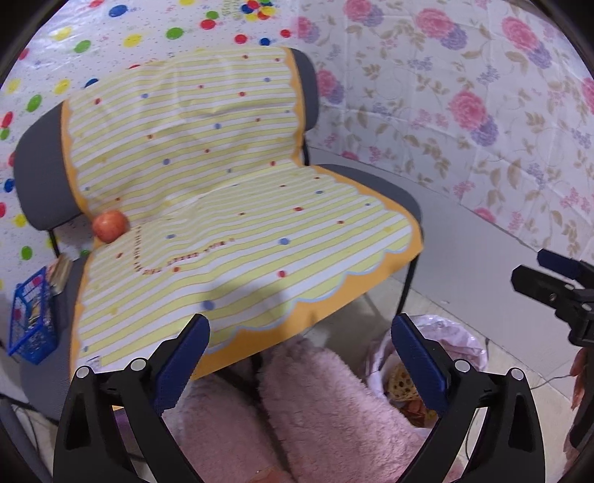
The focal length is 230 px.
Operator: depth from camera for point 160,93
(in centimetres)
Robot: 31.6
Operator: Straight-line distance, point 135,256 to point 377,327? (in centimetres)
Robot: 72.3
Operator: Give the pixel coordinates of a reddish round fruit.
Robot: 110,226
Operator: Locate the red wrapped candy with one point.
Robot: Not visible
